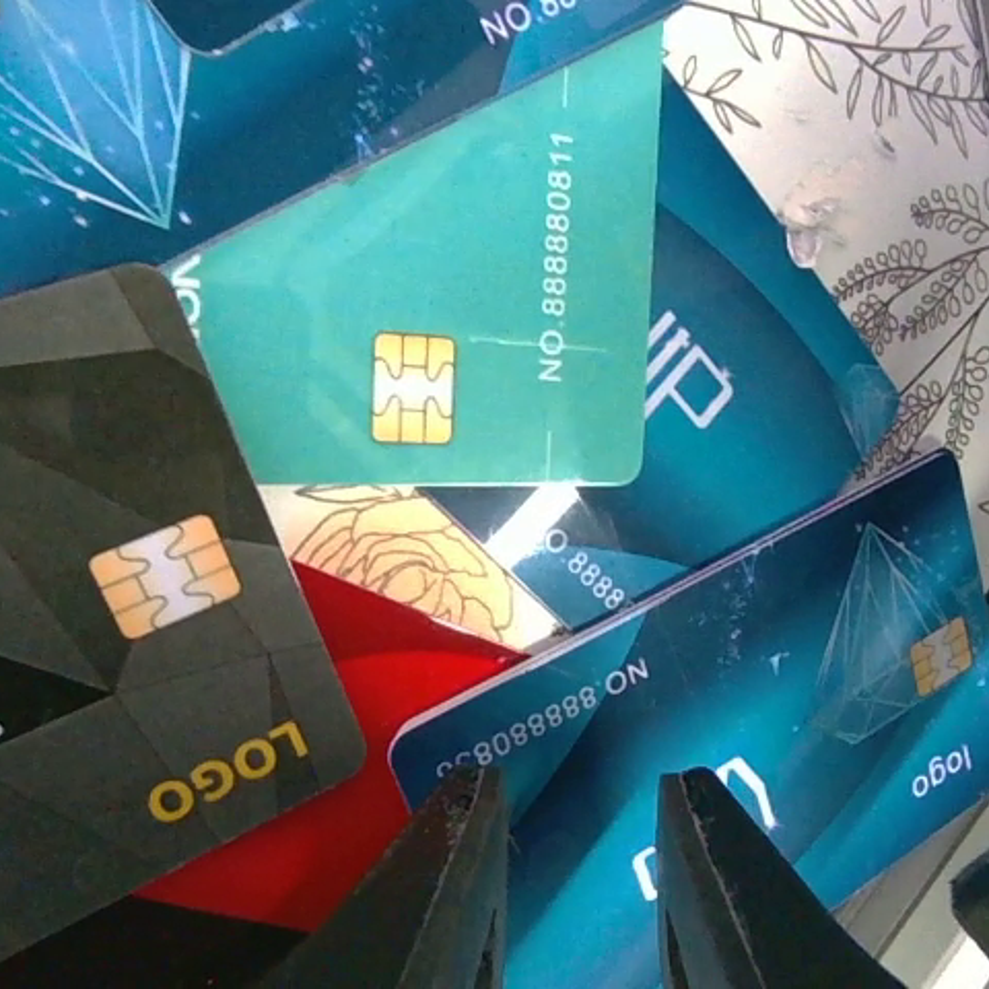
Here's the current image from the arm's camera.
Q: tell me up or down in the wrist image to point at the black card at (x=1, y=577)
A: up
Q: Could you work out how far sideways the hand needs to shift to line up with the black card at (x=1, y=577)?
A: left by 5.1 centimeters
Q: How far must I push the gripper forward so the fingertips line up with the teal card at (x=454, y=310)?
A: 2.0 centimeters
Q: pointing at the teal card at (x=454, y=310): required horizontal and vertical move
A: left by 1.4 centimeters and up by 4.9 centimeters
Q: lateral offset of the red card at (x=334, y=835) from the end effector's fingertips.
A: left by 2.6 centimeters
Q: The blue card at (x=804, y=680) is to the right of the end effector, true?
A: yes
